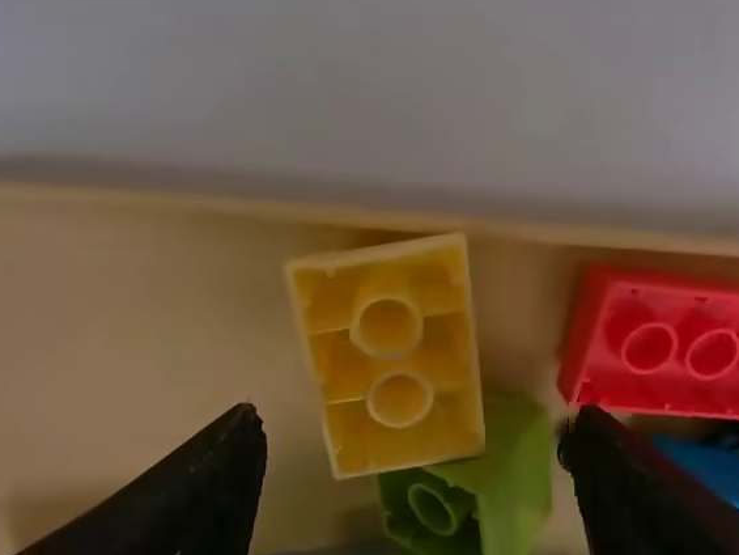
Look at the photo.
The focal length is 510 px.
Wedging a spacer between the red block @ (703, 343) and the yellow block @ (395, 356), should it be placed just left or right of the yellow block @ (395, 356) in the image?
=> Right
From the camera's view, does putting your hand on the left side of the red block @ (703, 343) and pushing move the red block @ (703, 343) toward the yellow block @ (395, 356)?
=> No
